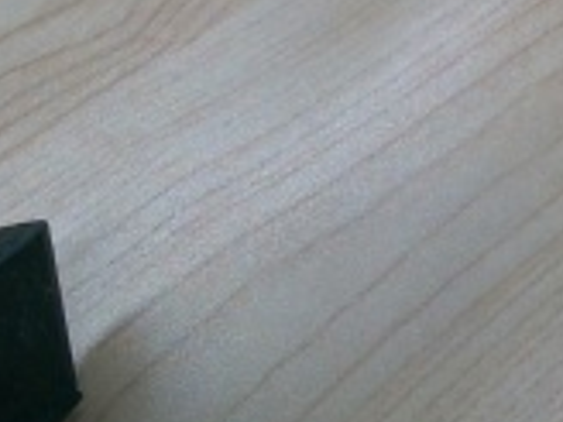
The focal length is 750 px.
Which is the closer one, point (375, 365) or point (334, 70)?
point (375, 365)

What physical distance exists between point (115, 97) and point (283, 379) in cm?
5.1

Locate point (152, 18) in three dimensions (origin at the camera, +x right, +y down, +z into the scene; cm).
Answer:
(-2.0, -3.0, 12.4)

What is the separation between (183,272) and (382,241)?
0.089ft

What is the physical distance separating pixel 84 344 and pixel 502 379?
0.055 m

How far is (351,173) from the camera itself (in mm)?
107

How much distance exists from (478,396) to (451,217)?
0.025 metres

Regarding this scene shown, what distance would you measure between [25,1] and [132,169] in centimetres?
3.7

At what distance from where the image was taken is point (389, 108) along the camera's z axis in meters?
0.111

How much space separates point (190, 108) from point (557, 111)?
5.4cm

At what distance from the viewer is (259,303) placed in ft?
0.327

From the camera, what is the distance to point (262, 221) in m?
0.105

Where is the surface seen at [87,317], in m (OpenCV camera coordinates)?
(-0.025, 0.014, 0.102)

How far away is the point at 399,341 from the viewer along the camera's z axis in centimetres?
9.5

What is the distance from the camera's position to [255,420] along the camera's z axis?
93 mm

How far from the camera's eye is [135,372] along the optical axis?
98 mm

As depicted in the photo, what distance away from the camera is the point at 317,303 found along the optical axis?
99mm

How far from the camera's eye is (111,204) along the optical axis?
109 mm

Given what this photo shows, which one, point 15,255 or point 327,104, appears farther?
point 327,104

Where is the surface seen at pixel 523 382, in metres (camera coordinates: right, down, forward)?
(0.031, 0.022, 0.090)

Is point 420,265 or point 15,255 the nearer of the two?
point 15,255
